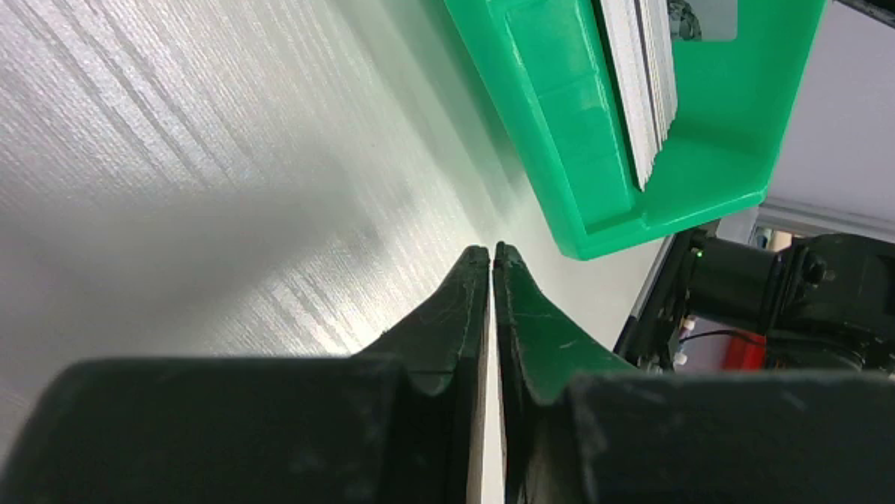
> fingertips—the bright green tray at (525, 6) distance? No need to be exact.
approx. 6 centimetres
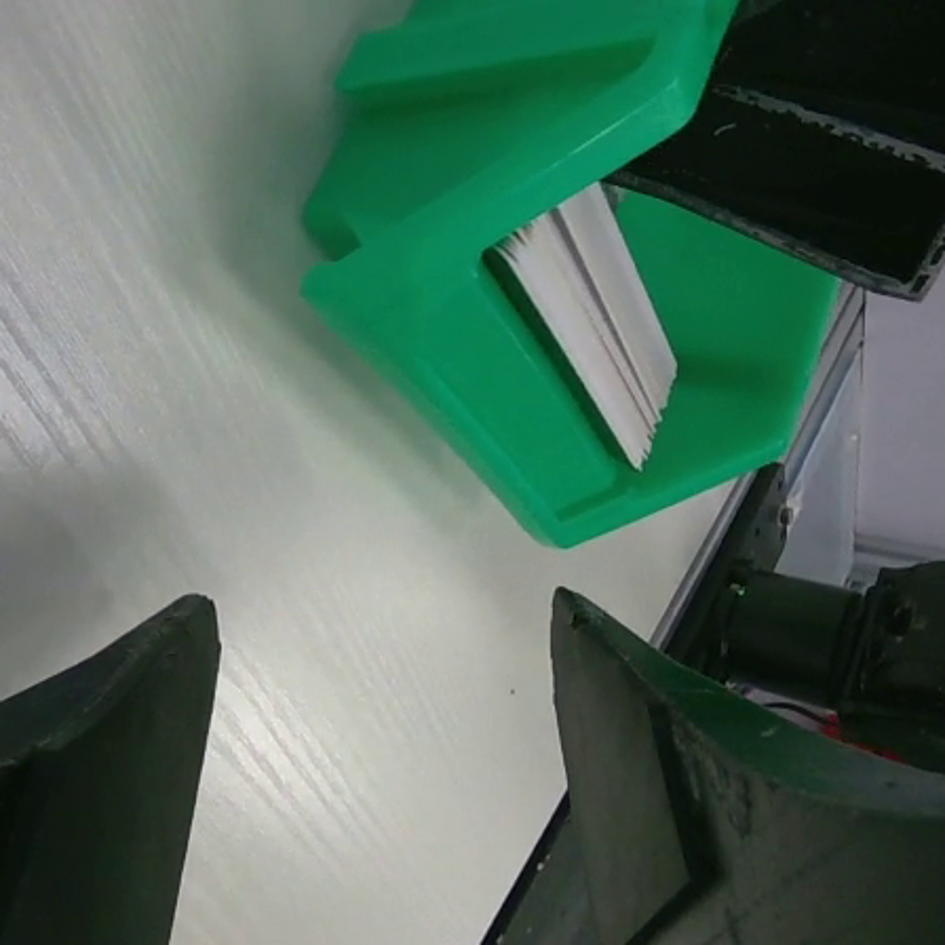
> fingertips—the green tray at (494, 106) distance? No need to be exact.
approx. 9 centimetres
